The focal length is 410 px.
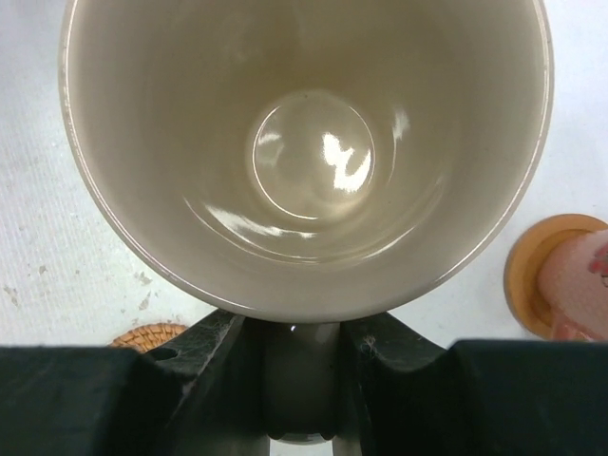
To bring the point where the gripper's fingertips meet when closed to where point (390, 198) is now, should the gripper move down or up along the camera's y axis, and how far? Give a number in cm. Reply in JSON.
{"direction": "up", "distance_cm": 2.8}

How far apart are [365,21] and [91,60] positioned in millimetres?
76

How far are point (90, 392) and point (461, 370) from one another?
1.18 inches

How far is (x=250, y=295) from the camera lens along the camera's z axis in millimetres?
84

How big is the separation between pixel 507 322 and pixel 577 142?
133 millimetres

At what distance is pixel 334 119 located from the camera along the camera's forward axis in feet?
0.545

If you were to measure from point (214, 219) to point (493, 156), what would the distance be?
0.261 ft

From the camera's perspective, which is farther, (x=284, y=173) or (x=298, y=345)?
(x=284, y=173)

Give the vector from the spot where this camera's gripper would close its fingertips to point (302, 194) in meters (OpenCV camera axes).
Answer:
(0.000, -0.032, 0.019)

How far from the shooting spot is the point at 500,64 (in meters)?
0.091

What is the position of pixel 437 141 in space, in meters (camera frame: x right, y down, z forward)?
(0.038, -0.025, 0.118)

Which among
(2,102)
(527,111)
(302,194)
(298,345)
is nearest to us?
(527,111)

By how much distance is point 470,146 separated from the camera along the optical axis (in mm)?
102

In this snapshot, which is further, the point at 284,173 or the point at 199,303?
the point at 199,303

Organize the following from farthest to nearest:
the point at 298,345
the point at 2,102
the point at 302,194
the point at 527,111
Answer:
the point at 2,102 > the point at 302,194 > the point at 298,345 > the point at 527,111

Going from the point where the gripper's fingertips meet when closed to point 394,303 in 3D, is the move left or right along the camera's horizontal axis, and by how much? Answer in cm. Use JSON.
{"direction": "right", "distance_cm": 1.8}

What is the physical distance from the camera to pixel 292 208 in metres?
0.169

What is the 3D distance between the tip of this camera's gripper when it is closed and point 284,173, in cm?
4.5

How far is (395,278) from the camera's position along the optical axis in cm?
8.5

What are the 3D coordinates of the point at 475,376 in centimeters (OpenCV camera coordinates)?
(1.4, 1.2, 3.3)

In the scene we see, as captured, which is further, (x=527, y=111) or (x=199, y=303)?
(x=199, y=303)

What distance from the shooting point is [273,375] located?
10.8cm

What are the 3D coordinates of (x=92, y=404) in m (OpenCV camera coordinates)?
(-0.016, 0.014, 0.032)

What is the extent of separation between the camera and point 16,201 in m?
0.273

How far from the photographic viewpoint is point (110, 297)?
27.7 centimetres

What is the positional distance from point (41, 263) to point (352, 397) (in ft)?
0.875
